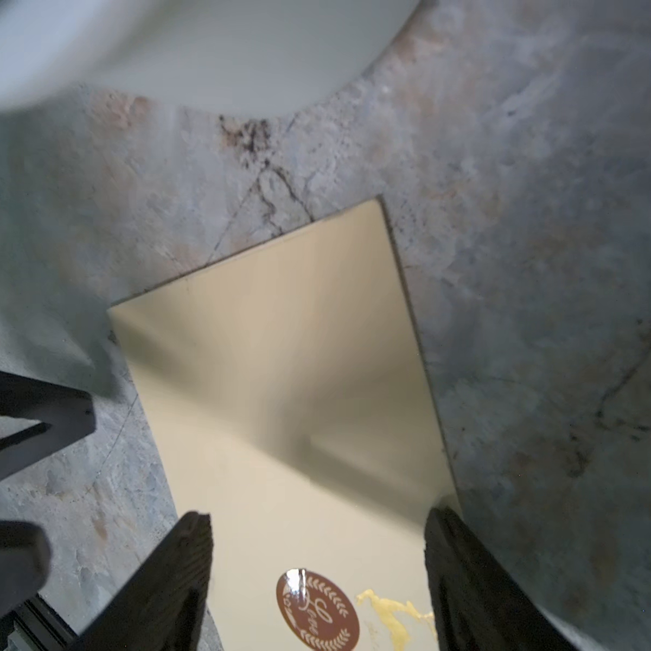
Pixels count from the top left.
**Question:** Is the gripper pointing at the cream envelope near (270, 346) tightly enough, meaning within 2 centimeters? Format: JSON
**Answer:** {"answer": false}

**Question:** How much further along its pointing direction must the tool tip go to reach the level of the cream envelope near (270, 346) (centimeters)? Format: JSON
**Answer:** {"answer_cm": 2.8}

